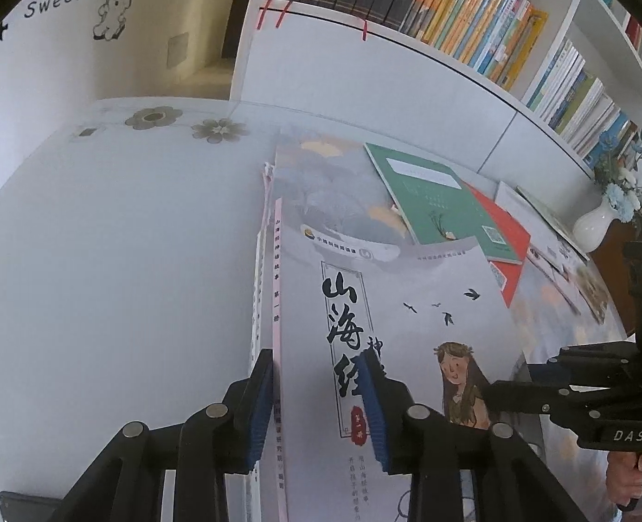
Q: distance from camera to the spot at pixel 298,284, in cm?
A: around 13.8 cm
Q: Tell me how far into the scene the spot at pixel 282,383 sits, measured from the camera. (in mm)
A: around 107 mm
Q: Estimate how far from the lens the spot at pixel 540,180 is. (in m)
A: around 0.510 m
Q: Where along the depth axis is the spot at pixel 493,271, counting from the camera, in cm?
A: around 26.6 cm
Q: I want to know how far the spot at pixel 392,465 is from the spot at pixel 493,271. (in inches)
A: around 10.5 in
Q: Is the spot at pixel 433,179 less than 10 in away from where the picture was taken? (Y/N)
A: N
